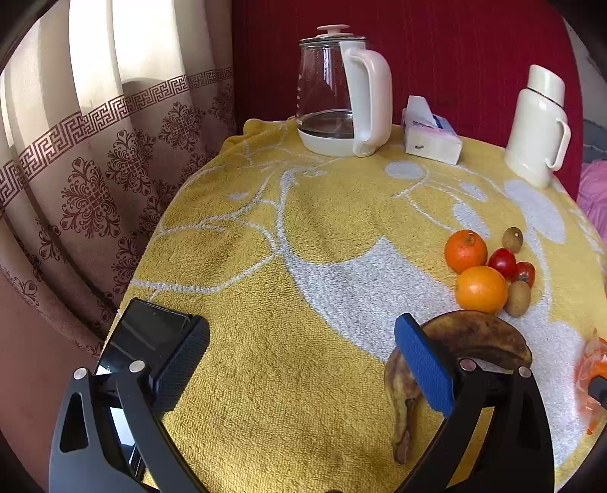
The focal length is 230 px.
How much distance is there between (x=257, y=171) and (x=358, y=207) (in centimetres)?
14.8

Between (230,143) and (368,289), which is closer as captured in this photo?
(368,289)

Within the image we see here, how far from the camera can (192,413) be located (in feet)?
0.342

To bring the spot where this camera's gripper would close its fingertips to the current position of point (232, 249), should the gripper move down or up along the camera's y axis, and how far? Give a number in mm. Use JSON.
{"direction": "up", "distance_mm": 35}

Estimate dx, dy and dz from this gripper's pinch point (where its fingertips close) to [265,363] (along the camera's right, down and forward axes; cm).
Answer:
(-2.2, 3.6, 0.3)

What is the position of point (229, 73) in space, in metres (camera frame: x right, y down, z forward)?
(-0.282, -0.694, 0.688)

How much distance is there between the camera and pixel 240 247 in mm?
205

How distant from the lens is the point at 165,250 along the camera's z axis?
8.08 inches

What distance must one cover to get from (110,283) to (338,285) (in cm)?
38.9

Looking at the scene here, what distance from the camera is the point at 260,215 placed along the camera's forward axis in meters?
0.228

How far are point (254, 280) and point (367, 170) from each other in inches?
8.02

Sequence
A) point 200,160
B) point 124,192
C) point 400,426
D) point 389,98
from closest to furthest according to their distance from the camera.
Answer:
1. point 400,426
2. point 389,98
3. point 124,192
4. point 200,160

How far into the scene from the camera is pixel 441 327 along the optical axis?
0.114 meters

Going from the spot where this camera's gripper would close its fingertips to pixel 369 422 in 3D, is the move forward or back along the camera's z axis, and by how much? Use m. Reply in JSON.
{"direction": "back", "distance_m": 0.029}

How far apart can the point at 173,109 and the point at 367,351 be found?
2.116ft

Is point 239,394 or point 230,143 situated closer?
point 239,394

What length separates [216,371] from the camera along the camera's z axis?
127 millimetres

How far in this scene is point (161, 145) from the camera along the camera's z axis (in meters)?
0.492

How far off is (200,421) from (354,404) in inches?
3.61

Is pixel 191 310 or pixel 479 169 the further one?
pixel 479 169

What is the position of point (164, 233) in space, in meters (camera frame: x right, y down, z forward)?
(-0.146, -0.018, 0.218)

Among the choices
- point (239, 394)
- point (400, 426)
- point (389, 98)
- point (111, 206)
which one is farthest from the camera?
point (111, 206)

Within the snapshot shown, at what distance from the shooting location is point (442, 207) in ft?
0.717

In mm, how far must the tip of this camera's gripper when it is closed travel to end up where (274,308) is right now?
35

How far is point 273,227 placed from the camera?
0.212 m

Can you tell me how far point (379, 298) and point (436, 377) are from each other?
0.316ft

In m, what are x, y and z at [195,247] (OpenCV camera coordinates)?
(-0.101, -0.002, 0.206)
